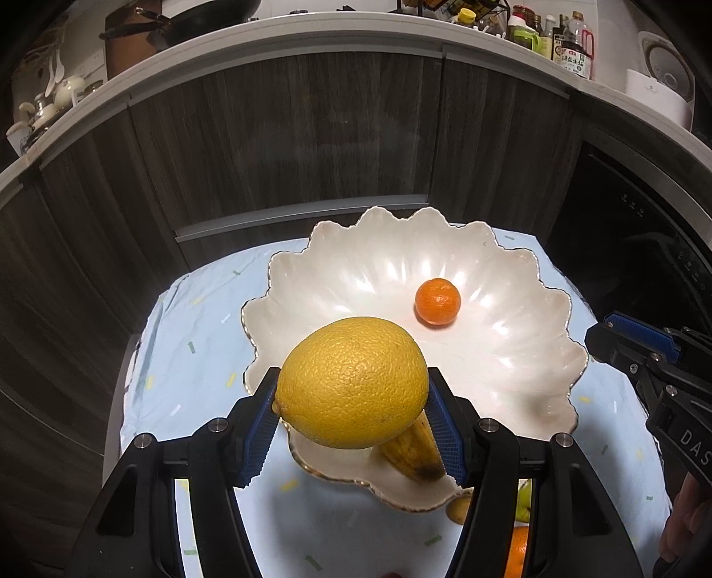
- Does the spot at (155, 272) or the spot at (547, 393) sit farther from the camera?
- the spot at (155, 272)
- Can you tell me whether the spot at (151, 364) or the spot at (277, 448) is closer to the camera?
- the spot at (277, 448)
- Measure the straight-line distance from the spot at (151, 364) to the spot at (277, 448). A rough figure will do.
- about 167 millimetres
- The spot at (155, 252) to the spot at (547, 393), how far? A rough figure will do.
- about 755 millimetres
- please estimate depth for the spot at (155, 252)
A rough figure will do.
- about 531 millimetres
